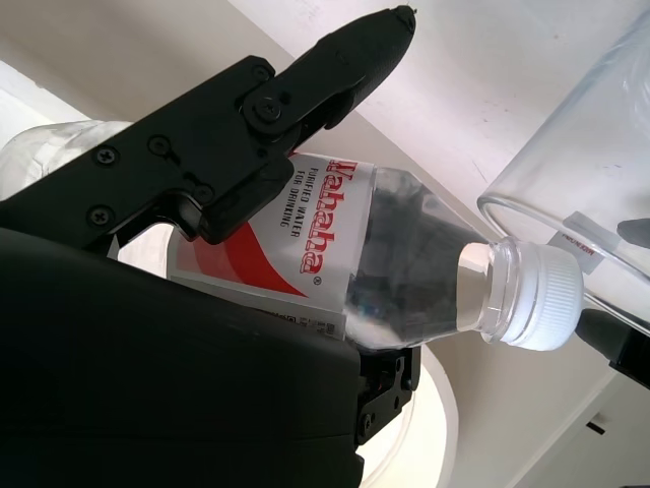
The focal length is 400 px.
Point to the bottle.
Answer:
(406,276)

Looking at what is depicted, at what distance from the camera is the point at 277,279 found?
9.1cm

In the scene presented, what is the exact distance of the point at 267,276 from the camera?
91 millimetres
